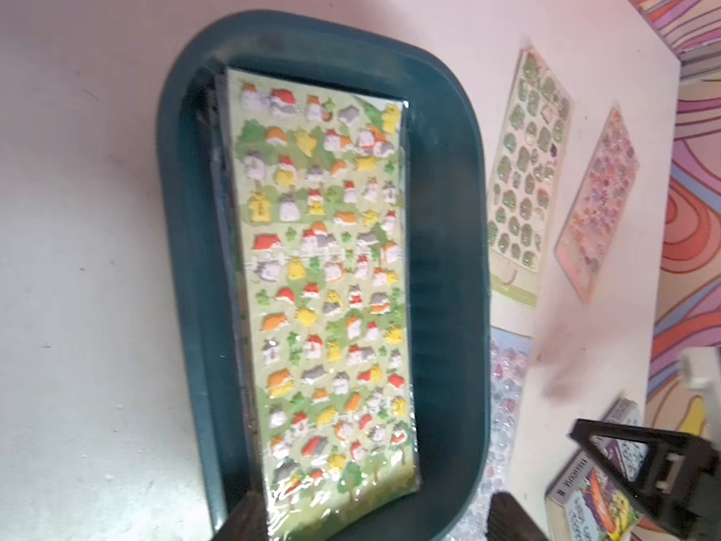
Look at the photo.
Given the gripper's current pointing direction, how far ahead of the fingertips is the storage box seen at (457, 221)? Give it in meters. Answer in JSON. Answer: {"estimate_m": 0.166}
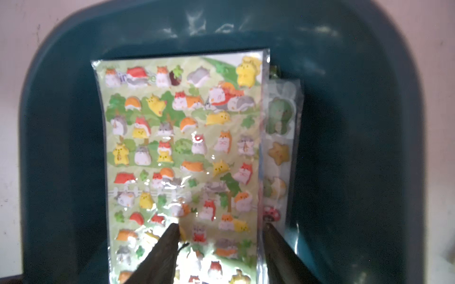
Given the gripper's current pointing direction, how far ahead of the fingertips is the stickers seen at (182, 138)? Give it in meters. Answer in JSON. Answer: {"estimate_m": 0.027}
